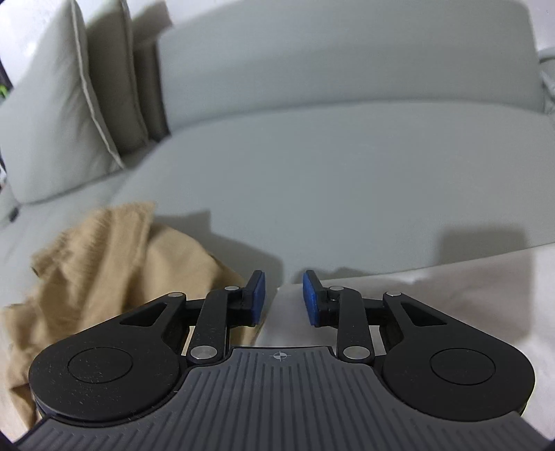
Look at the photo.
**Find the depth of the grey sofa seat at (330, 173). In millimeters, please. Format: JSON**
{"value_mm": 280}

**Let me know the depth of pixel (198, 19). In millimeters, please. Format: JSON**
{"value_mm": 430}

**is the camera less than 400 mm away from the crumpled tan garment at (103, 271)
Format: JSON**
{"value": true}

**From the camera, how far is the white garment at (433, 295), in millimeters? Format: JSON**
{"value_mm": 147}

**For pixel (320, 318) and pixel (339, 172), which is farther from the camera? Format: JSON**
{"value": "pixel (339, 172)"}

